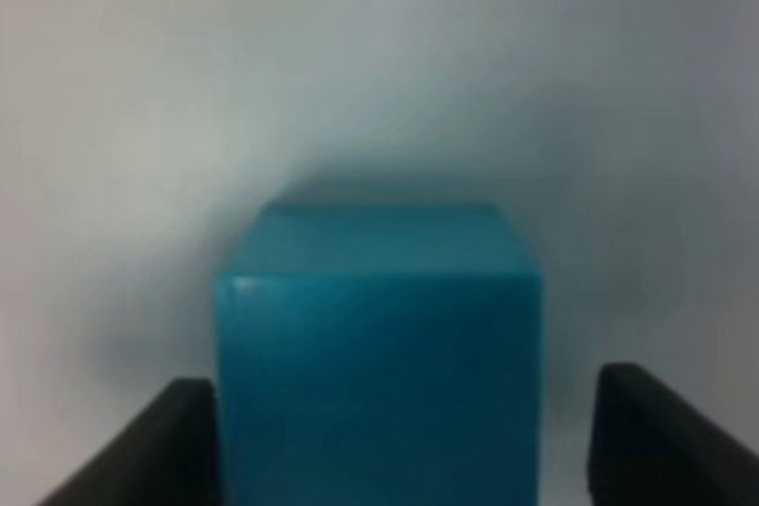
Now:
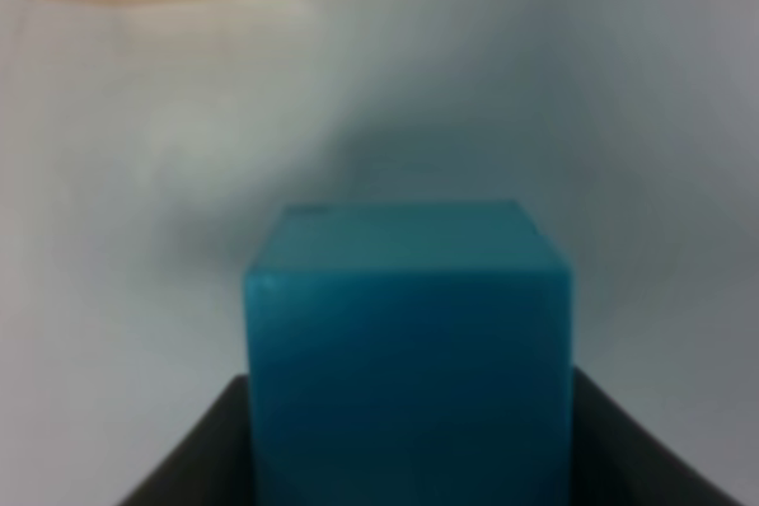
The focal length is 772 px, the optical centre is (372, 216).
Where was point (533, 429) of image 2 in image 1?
moved
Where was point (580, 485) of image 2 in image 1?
moved
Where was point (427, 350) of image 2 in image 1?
moved
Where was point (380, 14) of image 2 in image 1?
out of view
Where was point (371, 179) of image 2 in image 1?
out of view
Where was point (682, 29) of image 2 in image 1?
out of view
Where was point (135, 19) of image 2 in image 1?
out of view
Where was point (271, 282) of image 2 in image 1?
moved
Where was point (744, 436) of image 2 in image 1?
out of view
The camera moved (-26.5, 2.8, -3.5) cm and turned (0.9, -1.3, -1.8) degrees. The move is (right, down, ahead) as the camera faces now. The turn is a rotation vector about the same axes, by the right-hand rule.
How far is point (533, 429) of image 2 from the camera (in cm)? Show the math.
In image 1: it moved, so can't triangulate
Depth ≈ 10.5 cm
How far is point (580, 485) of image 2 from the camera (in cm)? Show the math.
In image 1: it moved, so can't triangulate
Depth ≈ 11.2 cm
